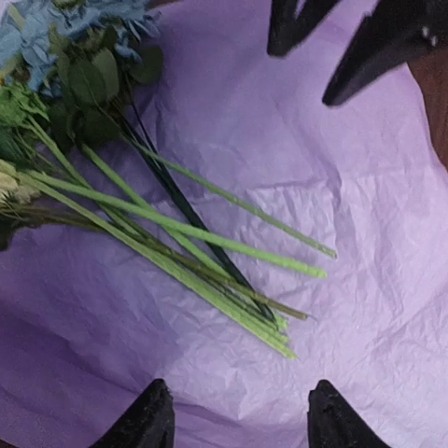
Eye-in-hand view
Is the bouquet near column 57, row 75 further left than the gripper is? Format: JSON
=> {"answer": true}
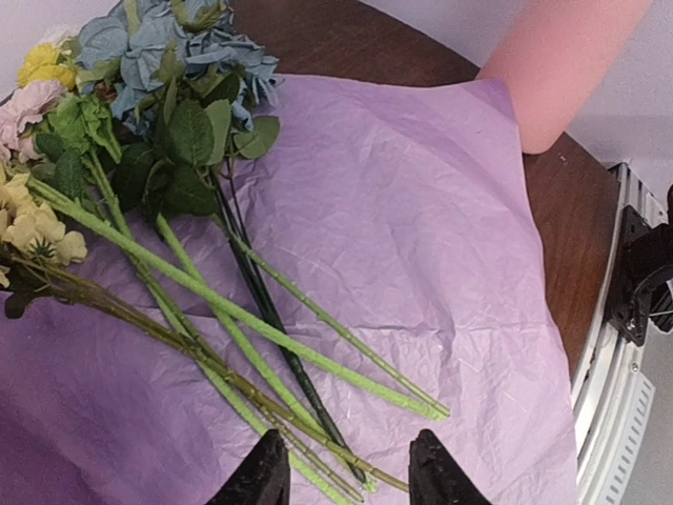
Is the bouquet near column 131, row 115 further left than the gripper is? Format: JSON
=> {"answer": true}
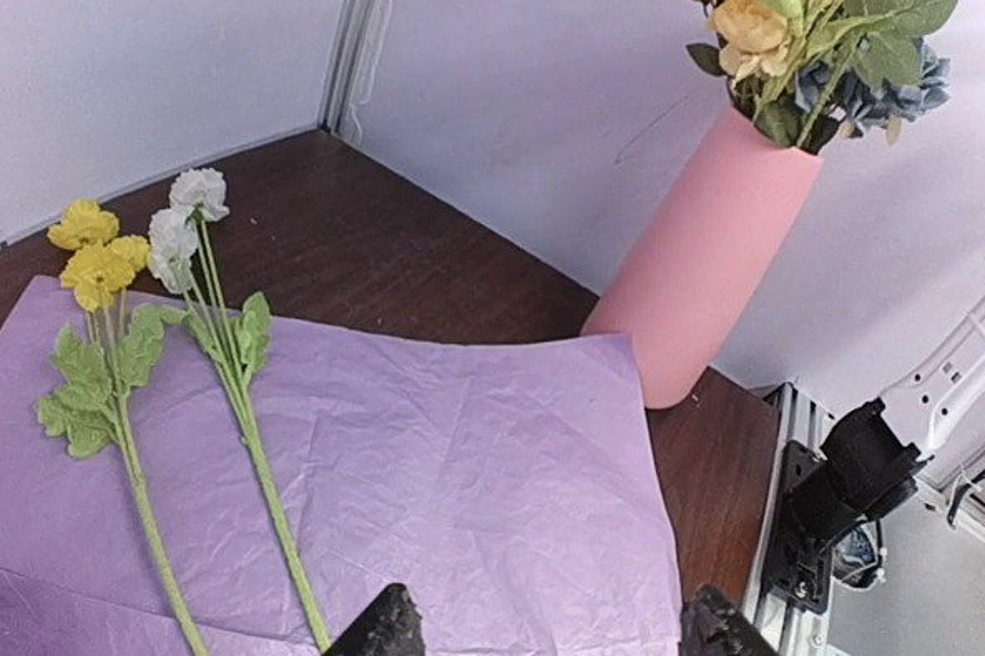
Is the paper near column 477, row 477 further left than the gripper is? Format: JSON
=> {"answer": true}
